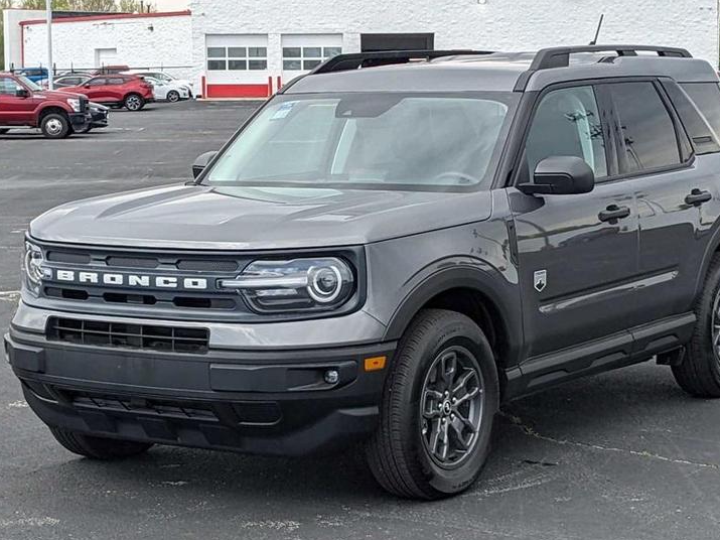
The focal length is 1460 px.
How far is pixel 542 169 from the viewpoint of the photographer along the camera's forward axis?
20.5 feet

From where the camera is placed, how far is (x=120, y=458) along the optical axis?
6651 millimetres

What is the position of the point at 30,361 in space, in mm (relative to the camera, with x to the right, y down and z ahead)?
(-1316, 364, 5844)

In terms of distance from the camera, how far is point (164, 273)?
5562 millimetres

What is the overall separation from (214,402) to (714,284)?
3.38 m

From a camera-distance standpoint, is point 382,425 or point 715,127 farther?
point 715,127

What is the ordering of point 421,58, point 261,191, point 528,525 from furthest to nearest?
point 421,58 → point 261,191 → point 528,525

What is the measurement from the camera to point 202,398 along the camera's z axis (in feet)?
17.8

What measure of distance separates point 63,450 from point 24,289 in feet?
3.33

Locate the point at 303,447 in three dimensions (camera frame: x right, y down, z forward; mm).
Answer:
(-214, 674, 5529)

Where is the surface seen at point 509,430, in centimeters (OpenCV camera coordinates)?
(73, 79, 712)

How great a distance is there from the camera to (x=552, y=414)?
24.7ft

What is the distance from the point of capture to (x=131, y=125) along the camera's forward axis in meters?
46.7

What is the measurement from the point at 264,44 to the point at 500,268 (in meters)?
71.6

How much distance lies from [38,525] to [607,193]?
3.05 m

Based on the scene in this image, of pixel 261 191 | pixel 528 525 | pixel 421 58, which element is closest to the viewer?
pixel 528 525

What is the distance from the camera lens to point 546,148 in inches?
264

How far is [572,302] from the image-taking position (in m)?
6.62

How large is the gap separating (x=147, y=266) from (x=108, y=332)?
31cm

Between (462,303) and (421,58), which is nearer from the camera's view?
(462,303)

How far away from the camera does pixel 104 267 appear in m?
5.72

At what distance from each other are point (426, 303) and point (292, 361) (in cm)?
73

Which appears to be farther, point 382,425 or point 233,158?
point 233,158
